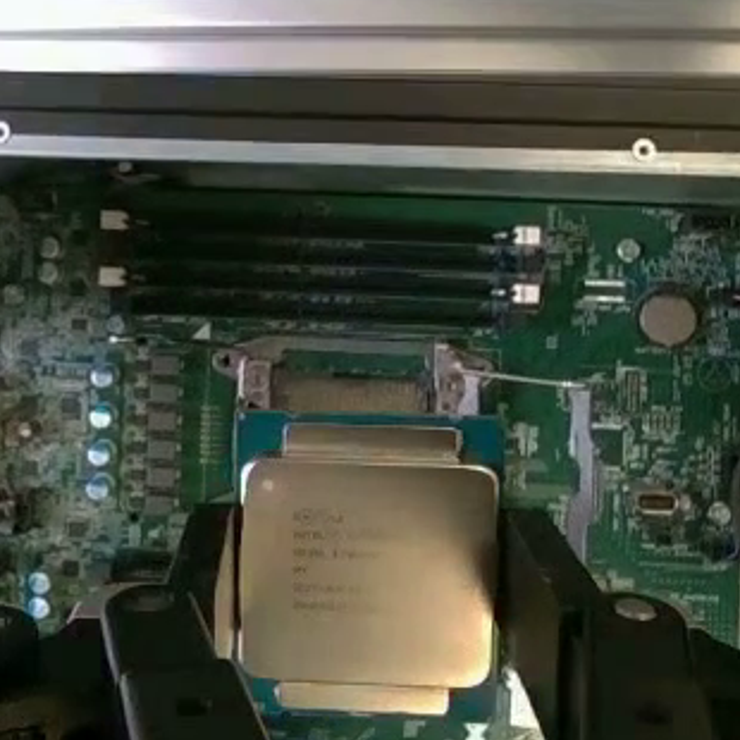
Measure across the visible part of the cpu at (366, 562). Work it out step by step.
Physical span: about 3.2 cm
Edges: (362, 683), (371, 464)
Apparent span = sqrt((371 - 362)^2 + (683 - 464)^2) = 219 px
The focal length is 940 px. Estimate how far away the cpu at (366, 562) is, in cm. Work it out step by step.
Distance = focal length * physical span / apparent span = 940 * 3.2 / 219 = 13.7 cm
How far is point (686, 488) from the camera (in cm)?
34.2
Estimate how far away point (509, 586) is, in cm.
13.2
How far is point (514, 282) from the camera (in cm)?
33.7
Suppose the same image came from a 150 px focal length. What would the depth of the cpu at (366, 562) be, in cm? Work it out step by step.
Distance = focal length * physical span / apparent span = 150 * 3.2 / 219 = 2.2 cm
